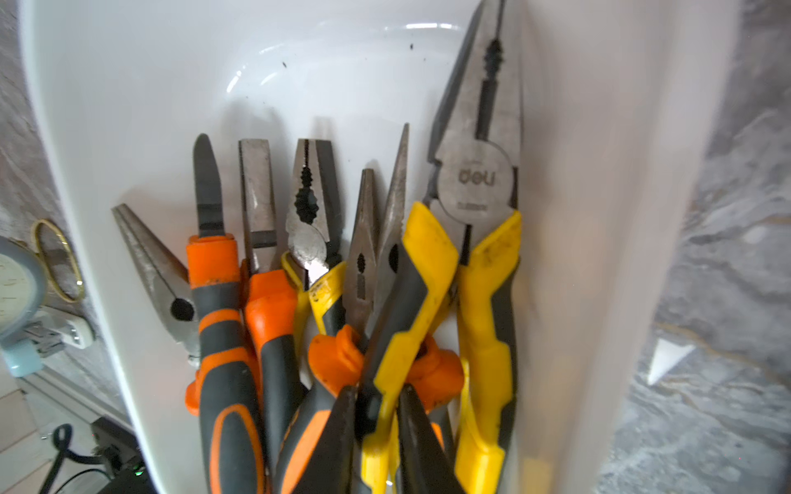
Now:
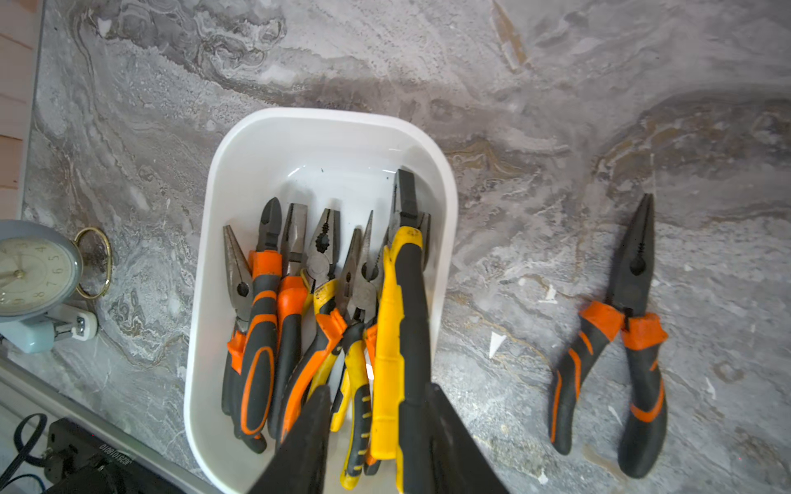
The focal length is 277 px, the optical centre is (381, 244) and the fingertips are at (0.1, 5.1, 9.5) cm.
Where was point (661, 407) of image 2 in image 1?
out of view
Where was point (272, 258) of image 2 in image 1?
[215, 253]
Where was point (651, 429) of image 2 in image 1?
out of view
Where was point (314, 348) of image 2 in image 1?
[313, 405]
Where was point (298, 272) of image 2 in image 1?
[277, 262]
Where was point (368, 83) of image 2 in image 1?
out of view
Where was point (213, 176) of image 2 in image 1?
[45, 122]
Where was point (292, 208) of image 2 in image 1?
[241, 150]
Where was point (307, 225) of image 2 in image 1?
[275, 178]
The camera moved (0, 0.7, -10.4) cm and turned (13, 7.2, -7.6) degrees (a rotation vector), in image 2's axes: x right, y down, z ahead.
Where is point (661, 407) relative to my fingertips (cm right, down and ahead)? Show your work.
Match in image 1: out of view, so can't triangulate
Depth ≈ 16.6 cm
Right of the camera ≈ 16.9 cm
Down from the camera ≈ 9.1 cm
Offset = (right, down, depth) - fingertips = (16.9, 9.1, 16.6) - (0.1, 5.1, 9.5) = (16.8, 4.0, 7.1) cm
Between the fingers? no
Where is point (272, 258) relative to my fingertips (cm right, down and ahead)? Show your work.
Match in image 1: (215, 253)
Lens distortion: small
With the camera's turn undone = (215, 253) rotated by (-13, -7.2, 7.6) degrees = (154, 294)
Parallax in x = 154 - 272 = -118 px
Pixels from centre = 154 - 381 = -227 px
Depth = (focal length · move right - pixels from centre · move ahead) / parallax = (277 · 0 - (-227) · (-10.4)) / (-118) = (0 - 2360.8) / (-118) = -2360.8 / (-118) = 20.0 cm
Right of the camera = (x - centre x) · depth / focal length = (272 - 381) · 20.0 / 277 = -7.9 cm
Down from the camera = (y - centre y) · depth / focal length = (258 - 244) · 20.0 / 277 = 1.0 cm
Offset = (right, down, depth) - fingertips = (-7.9, 1.0, 20.0) - (0.1, 5.1, 9.5) = (-8.0, -4.1, 10.5) cm
Between the fingers? no
